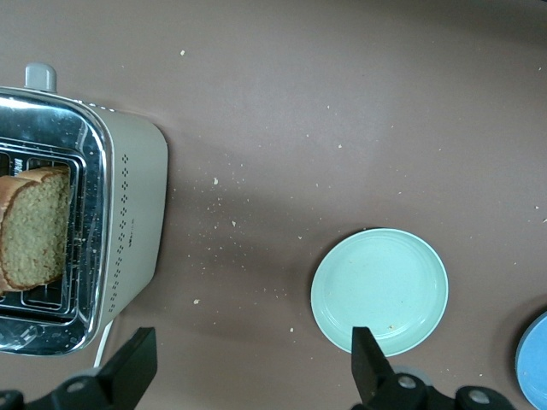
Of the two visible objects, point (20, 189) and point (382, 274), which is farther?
point (382, 274)

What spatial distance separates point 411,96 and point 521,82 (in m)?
0.152

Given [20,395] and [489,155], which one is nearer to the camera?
[20,395]

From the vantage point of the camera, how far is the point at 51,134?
11.03 inches

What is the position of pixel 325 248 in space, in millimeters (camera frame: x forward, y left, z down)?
(488, -72, 58)

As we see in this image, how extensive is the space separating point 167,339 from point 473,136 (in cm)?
54.3

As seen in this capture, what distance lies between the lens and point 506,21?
438mm

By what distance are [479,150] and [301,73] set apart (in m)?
0.274

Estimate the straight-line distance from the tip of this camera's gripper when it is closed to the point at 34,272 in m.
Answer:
0.242

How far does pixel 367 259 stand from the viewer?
0.487 m

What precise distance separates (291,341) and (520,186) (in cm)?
40.8

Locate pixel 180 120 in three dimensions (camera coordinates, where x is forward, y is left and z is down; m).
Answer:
(0.457, 0.132, -0.122)

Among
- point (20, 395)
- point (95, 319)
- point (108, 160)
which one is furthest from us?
point (95, 319)

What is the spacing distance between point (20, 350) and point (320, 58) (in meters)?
0.474

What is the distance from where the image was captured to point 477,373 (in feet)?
1.714

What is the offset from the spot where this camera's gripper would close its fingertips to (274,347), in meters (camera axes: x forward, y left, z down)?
(0.350, -0.008, 0.154)

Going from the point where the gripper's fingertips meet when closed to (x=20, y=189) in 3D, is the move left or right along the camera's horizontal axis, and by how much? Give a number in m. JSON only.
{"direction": "left", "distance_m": 0.192}

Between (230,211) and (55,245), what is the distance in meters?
0.221

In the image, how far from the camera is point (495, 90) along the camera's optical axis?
0.452m

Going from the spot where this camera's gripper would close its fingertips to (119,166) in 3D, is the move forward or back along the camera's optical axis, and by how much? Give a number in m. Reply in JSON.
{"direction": "forward", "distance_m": 0.146}

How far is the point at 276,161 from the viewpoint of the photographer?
1.534ft

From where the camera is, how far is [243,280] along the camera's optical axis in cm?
49.6

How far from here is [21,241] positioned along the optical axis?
27.1 cm

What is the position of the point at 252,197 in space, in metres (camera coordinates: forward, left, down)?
(0.475, 0.034, -0.016)

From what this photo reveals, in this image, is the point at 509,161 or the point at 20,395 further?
the point at 509,161

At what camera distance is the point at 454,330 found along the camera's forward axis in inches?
20.09

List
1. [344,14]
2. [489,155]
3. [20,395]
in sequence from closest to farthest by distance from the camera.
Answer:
[20,395], [344,14], [489,155]
